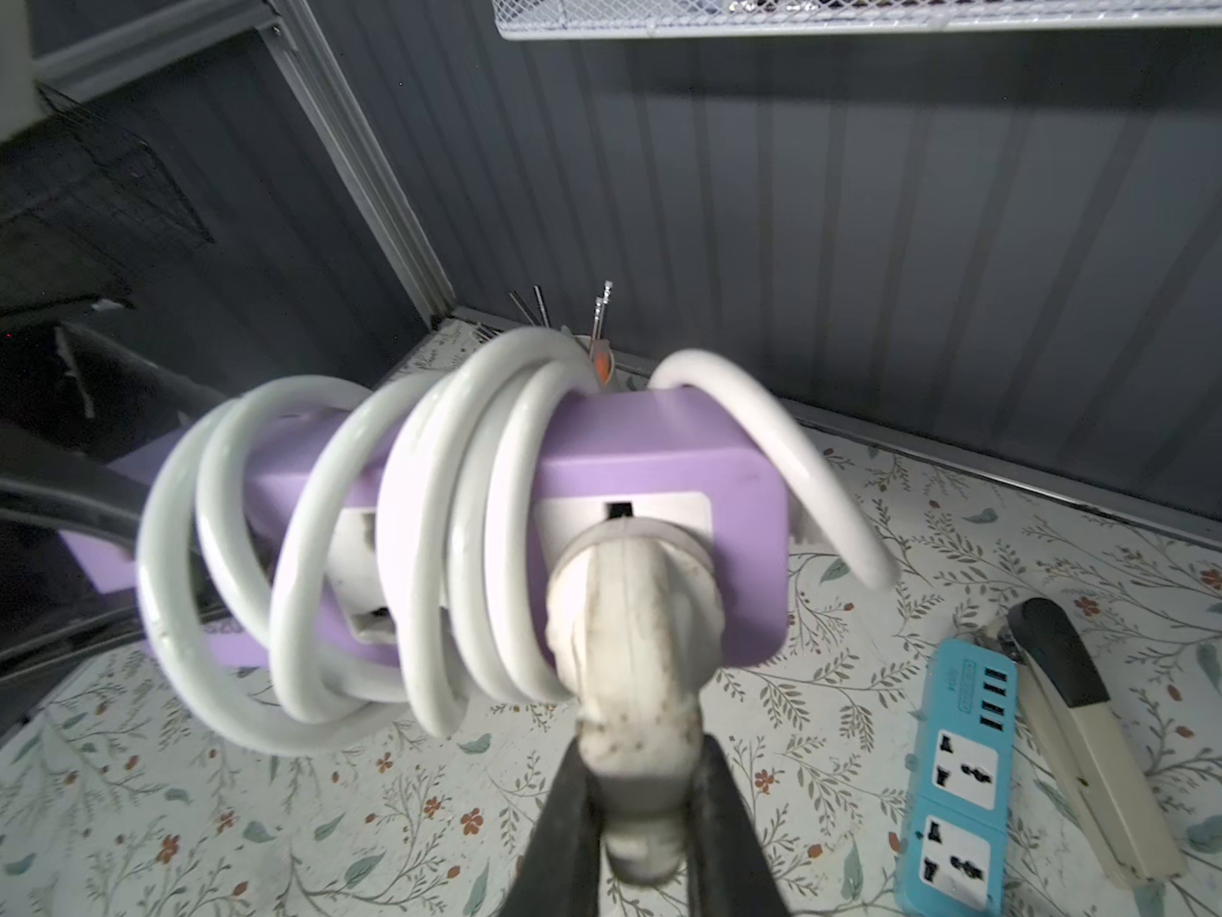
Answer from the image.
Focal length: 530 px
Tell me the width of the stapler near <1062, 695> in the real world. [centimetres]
4.9
